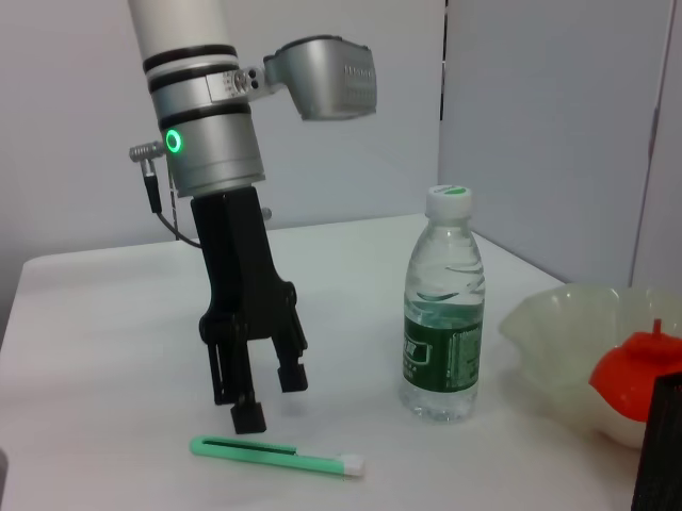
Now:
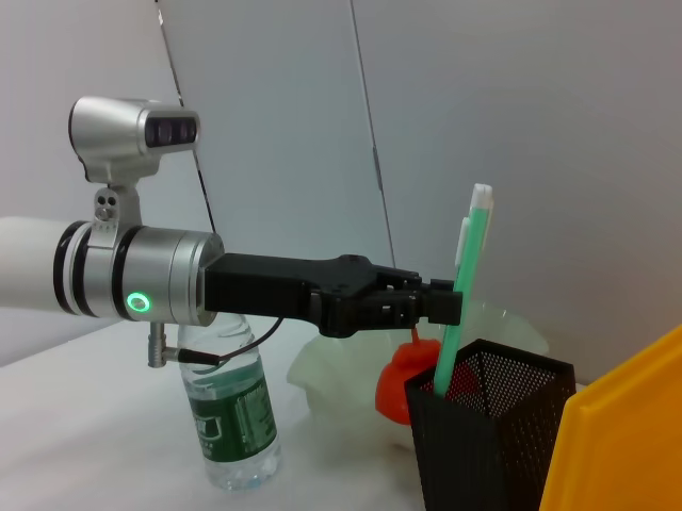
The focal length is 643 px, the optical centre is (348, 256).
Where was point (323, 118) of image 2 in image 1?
[606, 65]
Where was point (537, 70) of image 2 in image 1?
out of view
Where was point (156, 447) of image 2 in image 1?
[354, 352]
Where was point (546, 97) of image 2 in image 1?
out of view
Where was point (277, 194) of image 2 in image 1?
[524, 137]
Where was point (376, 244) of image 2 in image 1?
[625, 215]
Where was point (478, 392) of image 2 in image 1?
out of view
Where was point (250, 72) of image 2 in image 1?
[535, 1]
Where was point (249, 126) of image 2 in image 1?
[515, 58]
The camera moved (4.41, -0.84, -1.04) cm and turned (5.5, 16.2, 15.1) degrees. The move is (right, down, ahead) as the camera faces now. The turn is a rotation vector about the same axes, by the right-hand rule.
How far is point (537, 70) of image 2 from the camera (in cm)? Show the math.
In image 1: out of view, so can't triangulate
Depth ≈ 51.2 cm
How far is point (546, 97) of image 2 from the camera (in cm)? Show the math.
In image 1: out of view, so can't triangulate
Depth ≈ 51.4 cm
